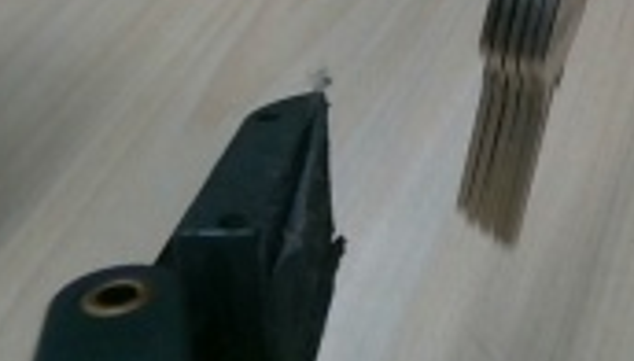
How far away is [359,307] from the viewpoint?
0.564 ft

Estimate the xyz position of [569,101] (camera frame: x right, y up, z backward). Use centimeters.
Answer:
(6.5, 2.0, -19.8)

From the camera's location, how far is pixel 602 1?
8.56 inches

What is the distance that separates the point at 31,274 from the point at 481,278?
3.81 inches

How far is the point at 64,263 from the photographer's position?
18.6 cm

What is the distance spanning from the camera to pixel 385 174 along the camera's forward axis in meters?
0.19

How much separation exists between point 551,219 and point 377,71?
0.06 metres

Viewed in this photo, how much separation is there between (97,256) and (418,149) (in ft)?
0.25

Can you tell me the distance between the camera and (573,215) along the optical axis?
7.04 inches

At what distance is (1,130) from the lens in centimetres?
21.0

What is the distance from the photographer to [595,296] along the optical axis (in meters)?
0.17

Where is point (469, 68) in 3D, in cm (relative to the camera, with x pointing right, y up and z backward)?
(4.1, 3.0, -20.8)

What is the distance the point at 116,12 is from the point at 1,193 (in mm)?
62

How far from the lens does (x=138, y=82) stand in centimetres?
21.5

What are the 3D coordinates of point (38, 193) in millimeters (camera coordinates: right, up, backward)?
(-63, -2, -198)

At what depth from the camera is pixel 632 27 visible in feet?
0.69
